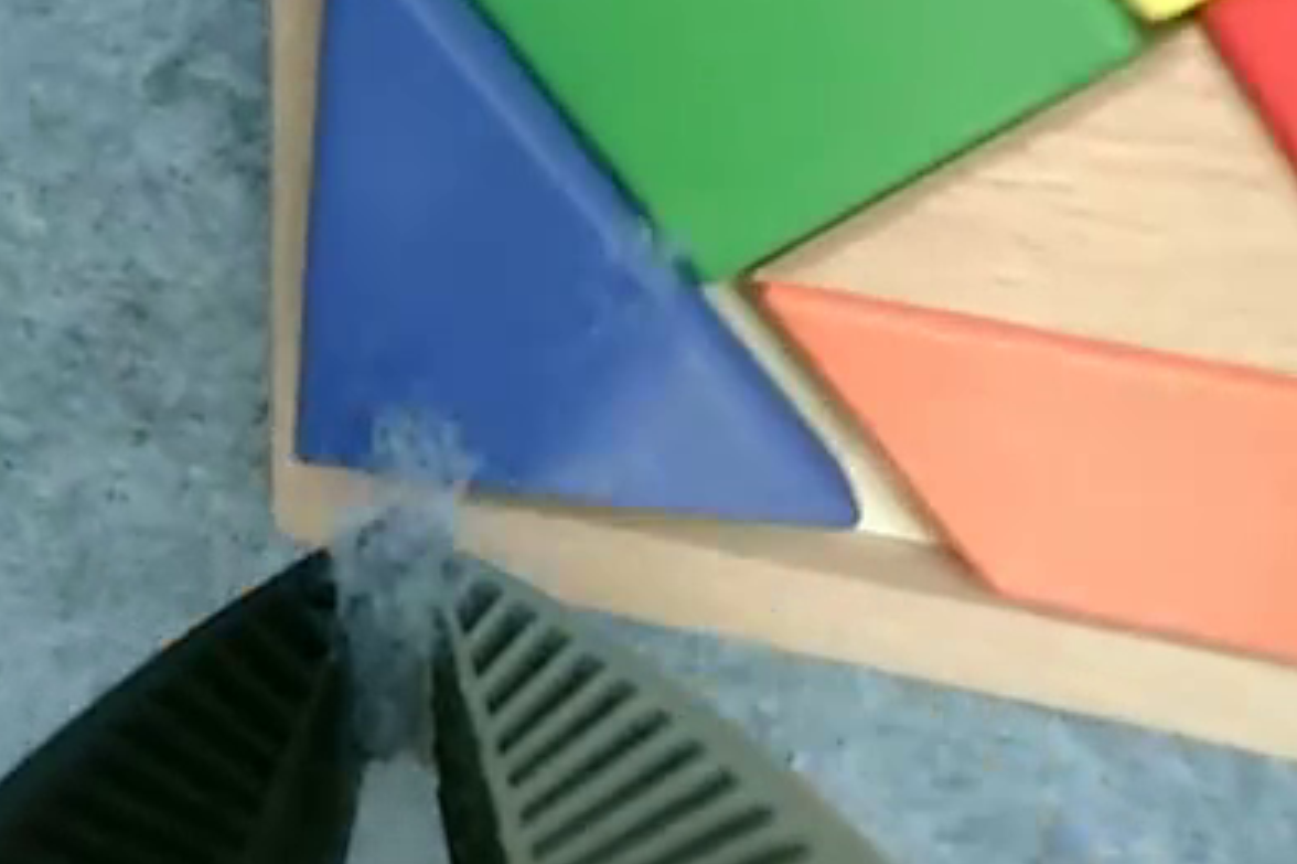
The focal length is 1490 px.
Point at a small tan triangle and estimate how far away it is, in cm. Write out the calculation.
Location: (1139, 216)
Edges: (1094, 335), (1145, 55)
Apparent size = √((1145 - 1094)² + (335 - 55)²) = 285 px
Actual size ≈ 2.1 cm
Distance = focal length × actual size / apparent size = 1490 × 2.1 / 285 = 11.0 cm
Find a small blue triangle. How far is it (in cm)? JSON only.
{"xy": [494, 299], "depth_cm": 11.6}
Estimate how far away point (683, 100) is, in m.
0.11
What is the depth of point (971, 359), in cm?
11.3
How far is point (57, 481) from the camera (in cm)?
15.4
